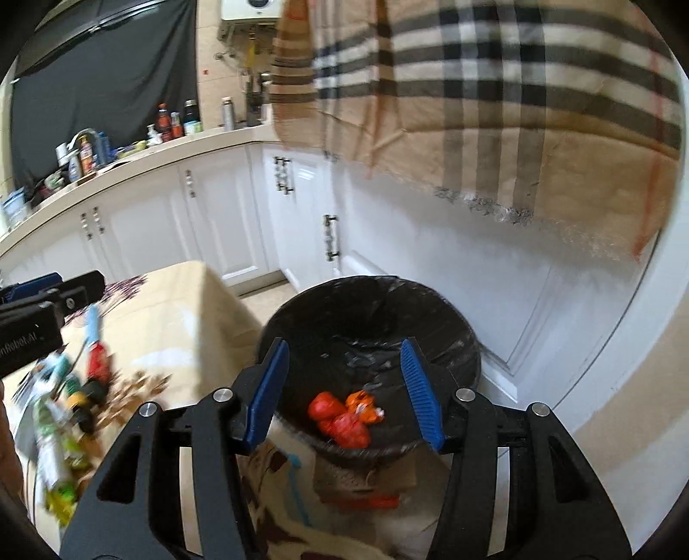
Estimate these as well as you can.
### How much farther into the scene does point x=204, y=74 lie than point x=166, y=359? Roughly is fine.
~836 millimeters.

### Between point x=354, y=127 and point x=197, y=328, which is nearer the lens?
Point x=197, y=328.

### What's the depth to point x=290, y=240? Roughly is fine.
~987 millimeters.

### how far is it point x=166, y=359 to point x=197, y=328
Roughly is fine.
~46 millimeters.

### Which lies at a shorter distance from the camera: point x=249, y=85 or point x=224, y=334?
Point x=224, y=334.

